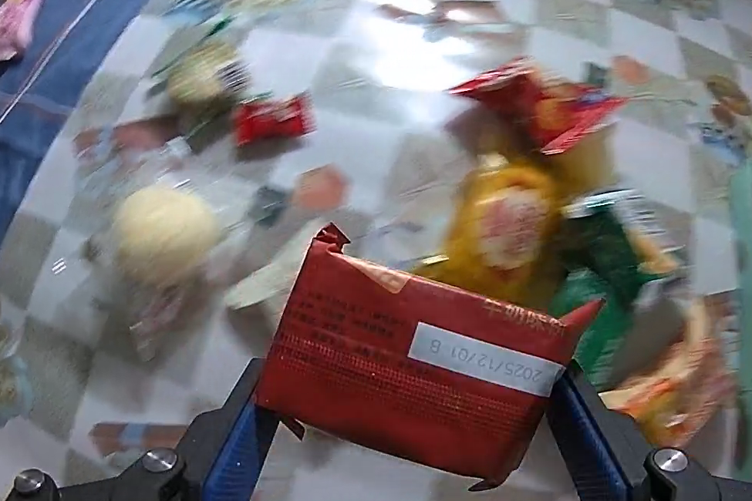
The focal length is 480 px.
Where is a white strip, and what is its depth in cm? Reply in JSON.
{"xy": [435, 346], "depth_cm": 9.9}
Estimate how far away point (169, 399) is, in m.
0.22
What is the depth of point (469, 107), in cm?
29.5
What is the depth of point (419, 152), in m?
0.28
